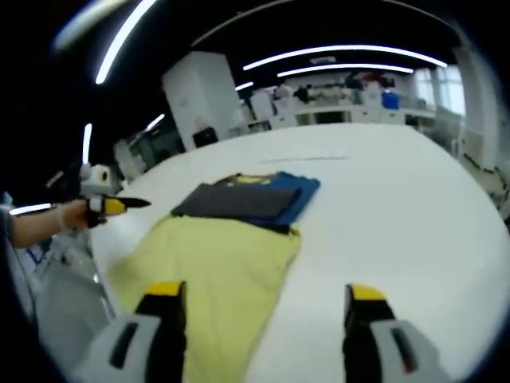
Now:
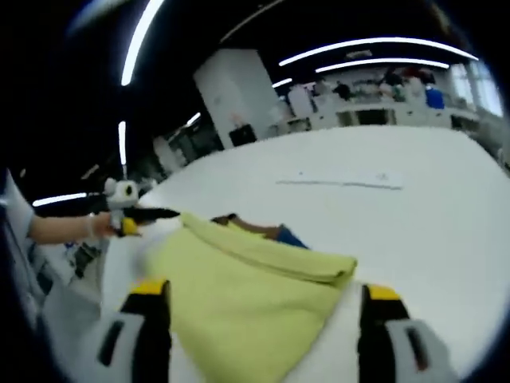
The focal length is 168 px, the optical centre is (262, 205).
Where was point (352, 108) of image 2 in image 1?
[311, 110]
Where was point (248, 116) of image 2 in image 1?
[211, 119]
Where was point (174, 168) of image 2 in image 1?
[135, 173]
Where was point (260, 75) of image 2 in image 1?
[225, 78]
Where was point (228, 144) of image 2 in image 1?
[190, 146]
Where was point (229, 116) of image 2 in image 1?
[193, 119]
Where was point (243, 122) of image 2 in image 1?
[206, 125]
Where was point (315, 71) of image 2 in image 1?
[278, 75]
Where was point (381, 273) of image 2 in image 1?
[336, 191]
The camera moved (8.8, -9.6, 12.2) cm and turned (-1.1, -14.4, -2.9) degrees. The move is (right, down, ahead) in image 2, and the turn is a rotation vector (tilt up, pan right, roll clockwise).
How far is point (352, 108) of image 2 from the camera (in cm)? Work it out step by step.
Same point in image 1: (311, 110)
Lens distortion: too large to triangulate
Estimated depth ~ 178.1 cm
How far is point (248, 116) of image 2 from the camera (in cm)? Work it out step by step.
Same point in image 1: (211, 119)
Lens distortion: too large to triangulate
Estimated depth ~ 243.8 cm
